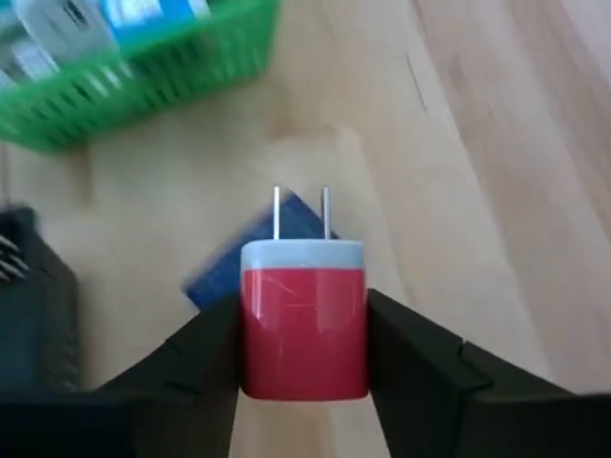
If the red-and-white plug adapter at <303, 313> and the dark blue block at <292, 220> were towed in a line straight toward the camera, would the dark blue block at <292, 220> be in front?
no
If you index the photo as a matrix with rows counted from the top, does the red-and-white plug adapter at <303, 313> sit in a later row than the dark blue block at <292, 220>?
yes
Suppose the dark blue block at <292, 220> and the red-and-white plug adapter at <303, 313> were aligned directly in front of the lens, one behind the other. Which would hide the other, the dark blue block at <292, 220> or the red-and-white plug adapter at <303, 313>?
the red-and-white plug adapter
